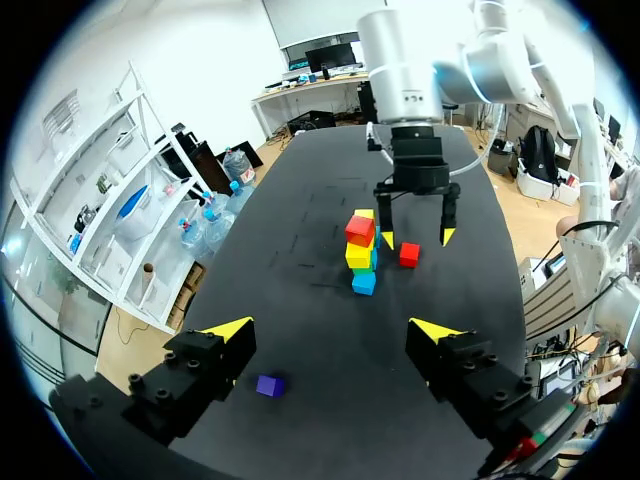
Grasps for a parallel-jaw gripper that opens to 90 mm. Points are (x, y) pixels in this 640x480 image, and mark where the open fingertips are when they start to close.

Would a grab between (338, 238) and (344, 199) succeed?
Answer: No

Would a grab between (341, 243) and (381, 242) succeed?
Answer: Yes

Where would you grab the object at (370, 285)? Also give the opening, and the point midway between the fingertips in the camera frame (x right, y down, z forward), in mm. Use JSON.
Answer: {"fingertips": [[342, 243], [378, 246]], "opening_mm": 52, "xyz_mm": [43, 1, 295]}

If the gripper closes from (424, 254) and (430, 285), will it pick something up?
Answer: No

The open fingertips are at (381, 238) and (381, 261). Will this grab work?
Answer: No

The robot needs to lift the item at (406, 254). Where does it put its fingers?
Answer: [[403, 276], [407, 241]]

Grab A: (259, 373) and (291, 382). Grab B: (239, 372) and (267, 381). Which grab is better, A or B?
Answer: A

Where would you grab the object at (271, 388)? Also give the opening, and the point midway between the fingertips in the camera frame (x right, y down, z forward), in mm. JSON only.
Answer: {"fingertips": [[271, 404], [274, 367]], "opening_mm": 66, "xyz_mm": [-90, 225, 270]}

